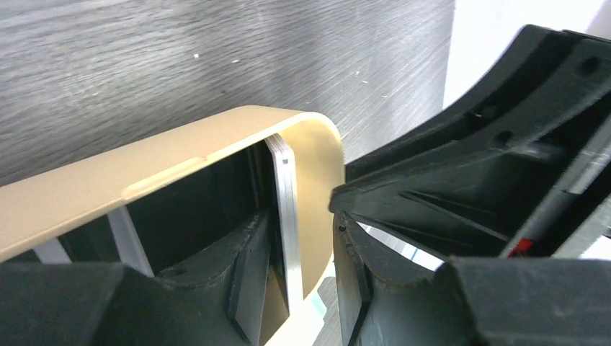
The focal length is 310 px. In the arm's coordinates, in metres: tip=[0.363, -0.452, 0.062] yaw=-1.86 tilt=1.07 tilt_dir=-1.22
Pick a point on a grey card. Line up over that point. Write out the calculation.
Grey card: at (288, 209)
Spot straight below the gripper: (243, 195)
Offset right in the picture: about -0.009 m (as if seen from straight overhead; perspective puts the point's pixel right of the landing spot)
Offset up in the picture: about 0.005 m (as if seen from straight overhead; perspective puts the point's pixel below the landing spot)
Picture right, in the arm's axes = (cos(yaw), sin(yaw)) = (cos(-1.86), sin(-1.86)) = (-0.285, -0.958)
Picture up, in the arm's axes = (-sin(yaw), cos(yaw)) = (0.958, -0.285)
Move = offset right * picture right + offset up * picture up = -0.009 * (-0.285, -0.958) + 0.005 * (0.958, -0.285) = (0.007, 0.007) m
Target = tip + move = (0.363, -0.452) + (0.007, 0.007) = (0.370, -0.445) m
Length of the move = sqrt(0.007^2 + 0.007^2) = 0.010 m
Lined up before the move (within 0.02 m)? 0.010 < 0.02, so yes
